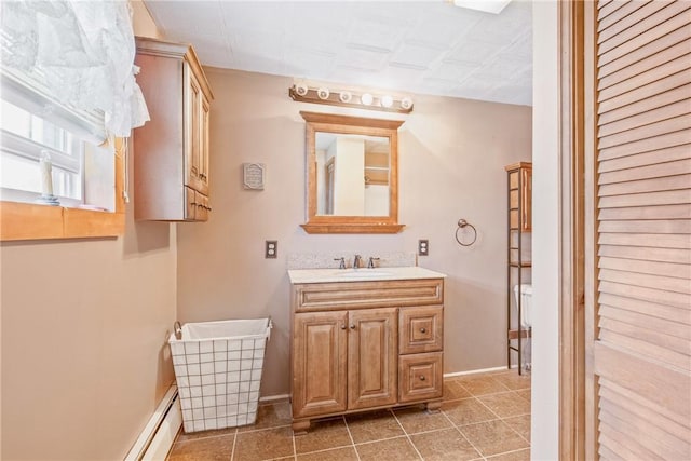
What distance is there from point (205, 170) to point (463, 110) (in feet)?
6.71

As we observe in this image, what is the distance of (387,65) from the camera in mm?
2162

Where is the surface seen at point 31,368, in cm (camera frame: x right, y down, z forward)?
(-83, 37, 85)

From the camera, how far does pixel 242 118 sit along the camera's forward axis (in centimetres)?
223

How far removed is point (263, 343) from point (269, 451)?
555mm

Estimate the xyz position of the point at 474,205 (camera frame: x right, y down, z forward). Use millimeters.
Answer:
(1074, -207, 2680)

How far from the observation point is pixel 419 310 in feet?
6.67

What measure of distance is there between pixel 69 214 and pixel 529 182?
2.84 metres

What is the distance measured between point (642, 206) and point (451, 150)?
79.2 inches

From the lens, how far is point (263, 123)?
2268 millimetres

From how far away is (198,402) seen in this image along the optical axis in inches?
73.2

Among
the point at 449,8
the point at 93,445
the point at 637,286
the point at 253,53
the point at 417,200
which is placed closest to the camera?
the point at 637,286

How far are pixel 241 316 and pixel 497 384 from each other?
1981 mm

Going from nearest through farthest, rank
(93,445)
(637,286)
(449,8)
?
(637,286) < (93,445) < (449,8)

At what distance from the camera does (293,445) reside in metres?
1.79

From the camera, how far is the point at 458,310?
2.63 metres

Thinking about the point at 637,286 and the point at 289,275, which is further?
the point at 289,275

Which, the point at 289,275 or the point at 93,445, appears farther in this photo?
the point at 289,275

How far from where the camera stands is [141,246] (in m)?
1.60

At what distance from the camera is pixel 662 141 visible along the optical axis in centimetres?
68

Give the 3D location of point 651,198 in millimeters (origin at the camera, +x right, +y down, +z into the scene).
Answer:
(666, -70, 700)

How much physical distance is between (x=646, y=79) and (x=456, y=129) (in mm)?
2011

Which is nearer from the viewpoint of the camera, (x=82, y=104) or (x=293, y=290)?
(x=82, y=104)
